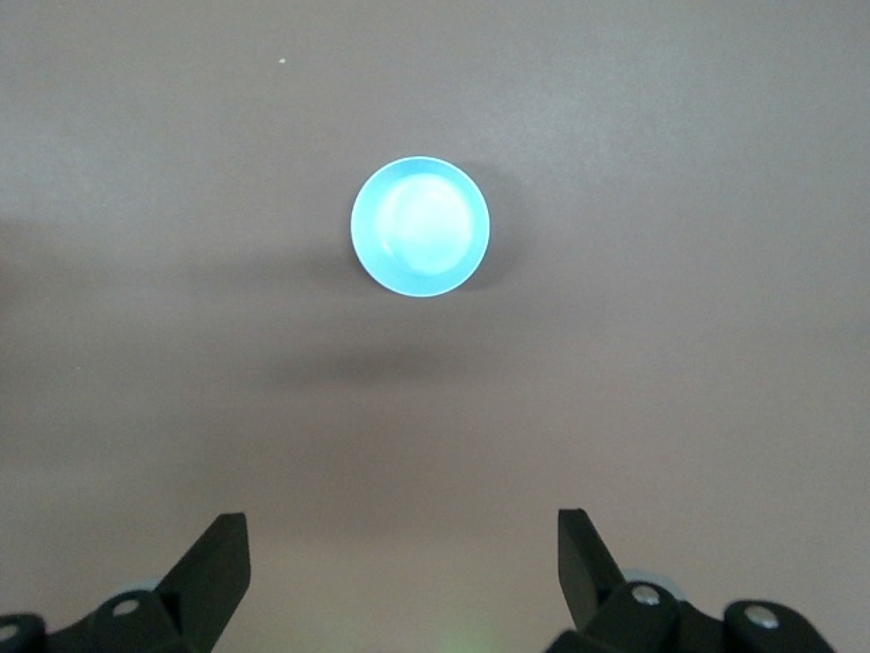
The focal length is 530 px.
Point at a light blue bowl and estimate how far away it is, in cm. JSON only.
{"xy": [422, 216], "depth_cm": 48.6}
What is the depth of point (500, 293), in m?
0.508
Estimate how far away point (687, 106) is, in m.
0.456
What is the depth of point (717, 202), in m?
0.474
